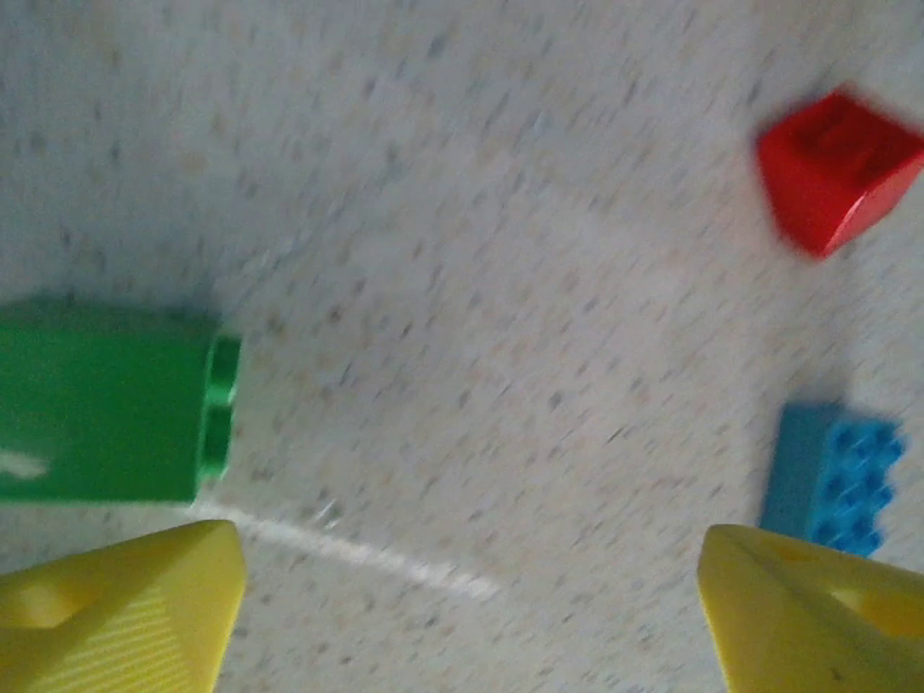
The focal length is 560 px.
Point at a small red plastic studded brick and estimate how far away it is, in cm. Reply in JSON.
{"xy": [839, 162], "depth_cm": 15.1}
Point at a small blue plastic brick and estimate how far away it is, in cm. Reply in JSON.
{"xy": [829, 490], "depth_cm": 17.7}
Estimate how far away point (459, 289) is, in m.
0.146
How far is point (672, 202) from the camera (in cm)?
16.0
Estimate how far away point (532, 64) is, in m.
0.139
